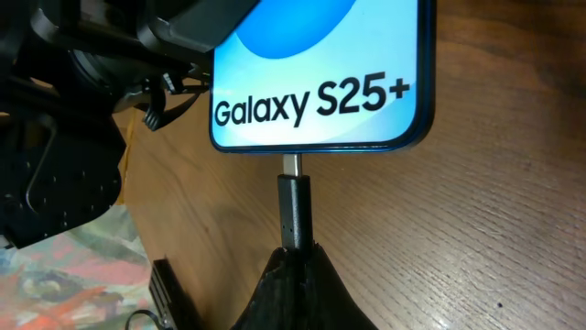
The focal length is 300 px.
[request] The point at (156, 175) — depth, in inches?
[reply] Roughly 23.6 in.
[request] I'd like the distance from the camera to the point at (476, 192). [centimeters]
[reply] Roughly 16.4 cm.
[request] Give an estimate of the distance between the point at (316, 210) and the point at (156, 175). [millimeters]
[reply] Roughly 453 mm.
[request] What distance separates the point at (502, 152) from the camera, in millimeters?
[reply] Roughly 155 mm.
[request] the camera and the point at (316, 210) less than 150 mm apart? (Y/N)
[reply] N.
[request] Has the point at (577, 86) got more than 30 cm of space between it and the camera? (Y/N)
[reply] N.
